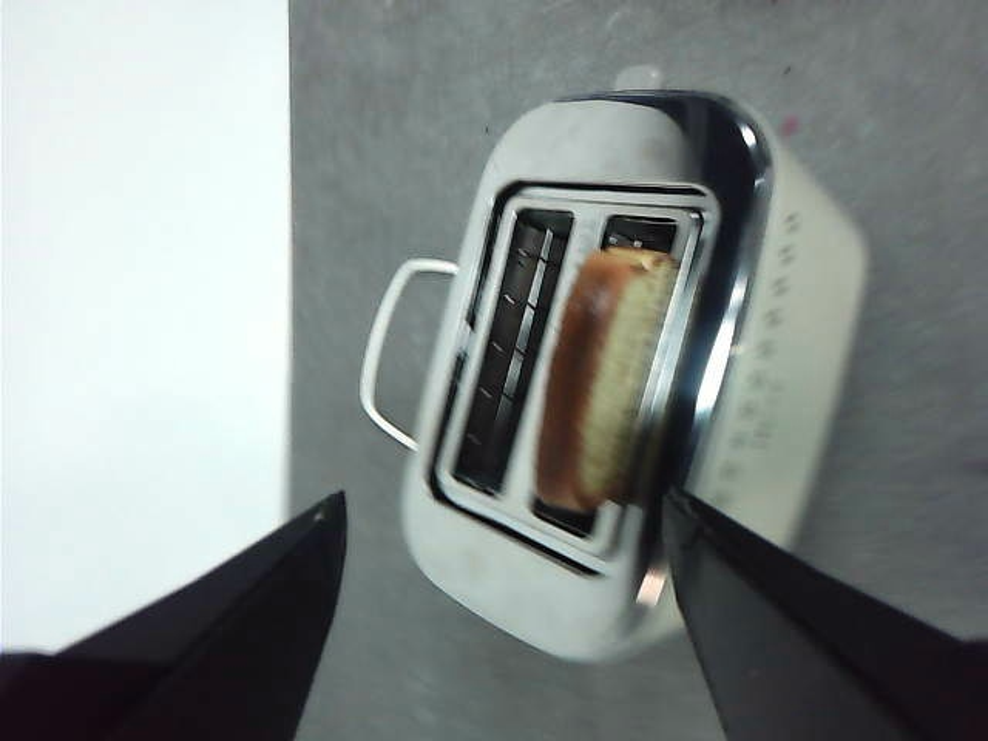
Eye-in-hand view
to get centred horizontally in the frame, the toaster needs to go left.
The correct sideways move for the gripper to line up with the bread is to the right.
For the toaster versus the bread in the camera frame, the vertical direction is up.
